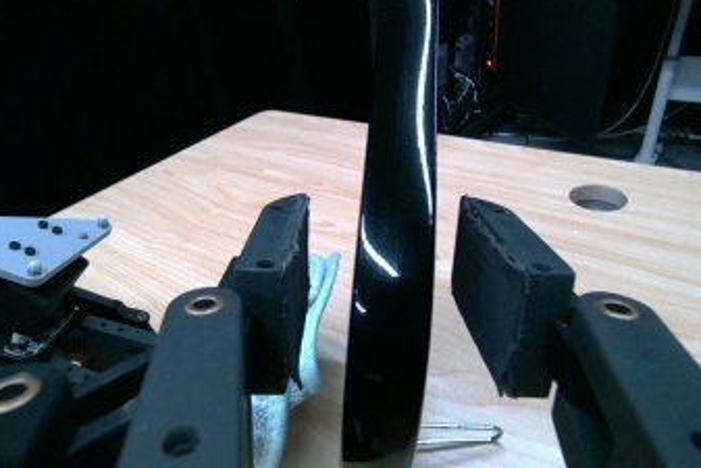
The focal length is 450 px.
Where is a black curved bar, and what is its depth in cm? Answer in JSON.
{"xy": [390, 329], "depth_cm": 8.5}
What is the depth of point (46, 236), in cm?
21.7
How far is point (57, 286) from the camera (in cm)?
21.7
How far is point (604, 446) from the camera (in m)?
0.061
